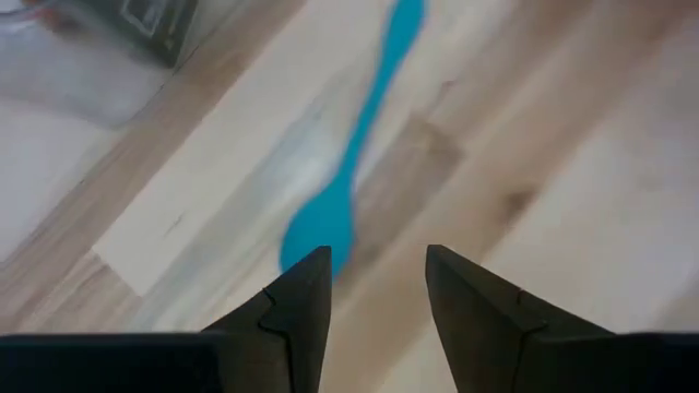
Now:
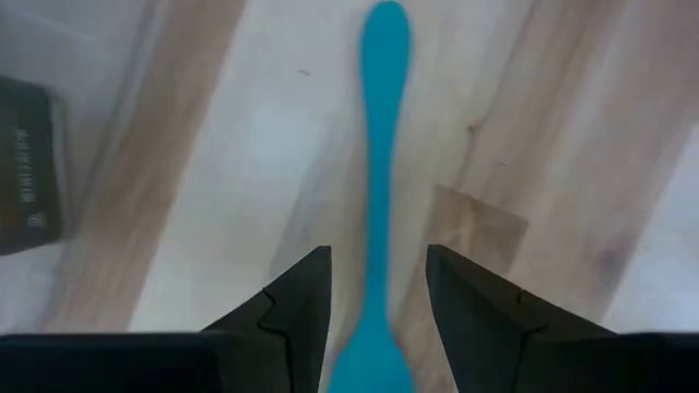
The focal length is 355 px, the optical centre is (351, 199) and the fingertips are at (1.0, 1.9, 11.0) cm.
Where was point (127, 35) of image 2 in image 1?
out of view
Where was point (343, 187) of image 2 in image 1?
[352, 93]
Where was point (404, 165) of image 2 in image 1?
[395, 91]
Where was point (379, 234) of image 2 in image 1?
[365, 129]
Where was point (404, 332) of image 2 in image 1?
[361, 200]
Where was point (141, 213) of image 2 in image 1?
[224, 71]
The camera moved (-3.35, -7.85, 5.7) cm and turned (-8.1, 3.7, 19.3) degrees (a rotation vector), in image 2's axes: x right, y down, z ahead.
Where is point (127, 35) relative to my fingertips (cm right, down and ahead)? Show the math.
Same point in image 1: out of view, so can't triangulate
Depth by eye ≈ 12.8 cm
Right of the camera ≈ -8.2 cm
Down from the camera ≈ -6.0 cm
Offset = (right, down, depth) - fingertips = (-8.2, -6.0, 12.8) - (1.0, 1.9, 11.0) = (-9.2, -7.9, 1.8) cm
Is that point where the fingertips would close? no
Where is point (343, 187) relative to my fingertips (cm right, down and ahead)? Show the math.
Same point in image 1: (352, 93)
Lens distortion: small
With the camera's turn undone = (352, 93) rotated by (8.1, -3.7, -19.3) degrees = (283, 46)
Shift in y = 46 - 187 = -141 px
Pixels from centre = 46 - 199 = -153 px
Depth = (focal length · move down - pixels from centre · move ahead) / shift = (355 · (-7.85) - (-153) · 5.7) / (-141) = (-2786.75 - (-872.1)) / (-141) = -1914.65 / (-141) = 13.6 cm
Right of the camera = (x - centre x) · depth / focal length = (343 - 351) · 13.6 / 355 = -0.3 cm
Down from the camera = (y - centre y) · depth / focal length = (187 - 199) · 13.6 / 355 = -0.5 cm
Offset = (right, down, depth) - fingertips = (-0.3, -0.5, 13.6) - (1.0, 1.9, 11.0) = (-1.3, -2.4, 2.6) cm
Is that point where the fingertips would close? no
